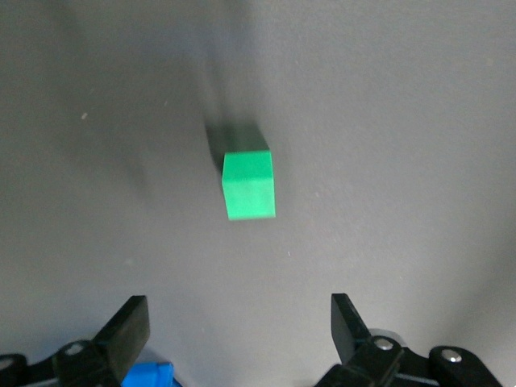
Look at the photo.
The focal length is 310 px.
Needed: the hand-frame displacement taking the fingertips to the green cube near (248, 185). Reply in plain English.
0.002 m right, 0.065 m up and 0.056 m forward, relative to the hand.
